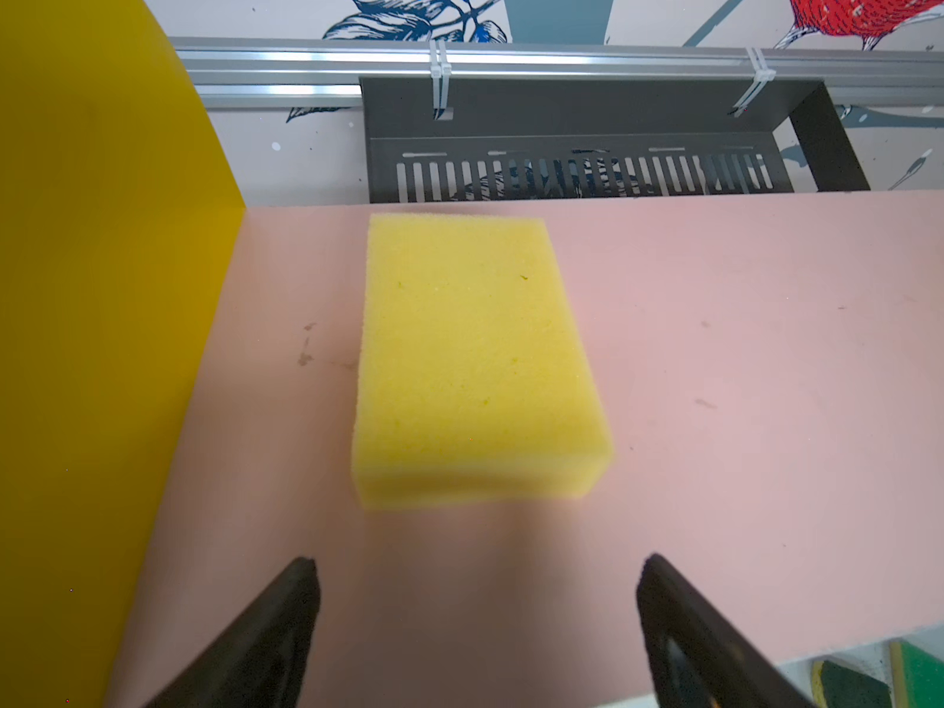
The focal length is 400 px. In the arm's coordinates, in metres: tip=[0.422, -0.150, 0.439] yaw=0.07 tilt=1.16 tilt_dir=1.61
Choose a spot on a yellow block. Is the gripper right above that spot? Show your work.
Yellow block: pixel (78, 205)
Going straight down, the gripper lands at: (469, 588)
Offset right in the picture: about -0.099 m
Offset up in the picture: about 0.063 m
Picture right, in the arm's axes = (cos(yaw), sin(yaw)) = (cos(0.07), sin(0.07)) = (0.998, 0.070)
Picture up, in the arm's axes = (-sin(yaw), cos(yaw)) = (-0.070, 0.998)
Move = offset right * picture right + offset up * picture up = -0.099 * (0.998, 0.070) + 0.063 * (-0.070, 0.998) = (-0.103, 0.056) m
Goal = tip + move = (0.422, -0.150) + (-0.103, 0.056) = (0.319, -0.094) m
Distance to move = sqrt((-0.103)^2 + 0.056^2) = 0.117 m
Lined up (within 0.02 m)? 0.117 >= 0.02, so no
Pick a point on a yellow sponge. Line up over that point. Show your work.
Yellow sponge: pixel (479, 411)
Going straight down, the gripper lands at: (469, 588)
Offset right in the picture: about 0.001 m
Offset up in the picture: about 0.036 m
Picture right, in the arm's axes = (cos(yaw), sin(yaw)) = (cos(0.07), sin(0.07)) = (0.998, 0.070)
Picture up, in the arm's axes = (-sin(yaw), cos(yaw)) = (-0.070, 0.998)
Move = offset right * picture right + offset up * picture up = 0.001 * (0.998, 0.070) + 0.036 * (-0.070, 0.998) = (-0.002, 0.036) m
Goal = tip + move = (0.422, -0.150) + (-0.002, 0.036) = (0.420, -0.114) m
Distance to move = sqrt((-0.002)^2 + 0.036^2) = 0.036 m
Lined up to begin with (within 0.02 m)? 0.036 >= 0.02, so no
